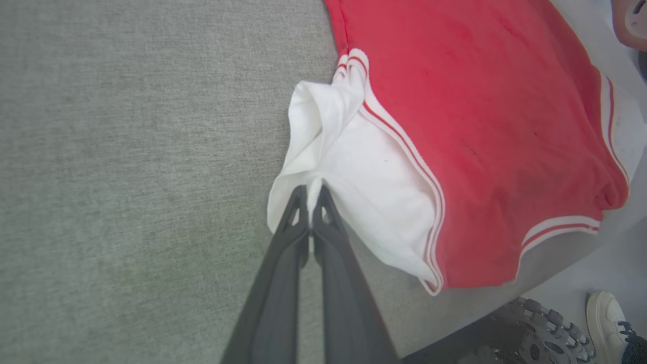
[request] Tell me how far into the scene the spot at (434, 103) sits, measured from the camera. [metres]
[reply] 0.19m
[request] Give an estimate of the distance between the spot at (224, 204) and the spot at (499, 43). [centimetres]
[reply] 30cm
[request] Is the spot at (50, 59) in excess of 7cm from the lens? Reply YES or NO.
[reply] YES
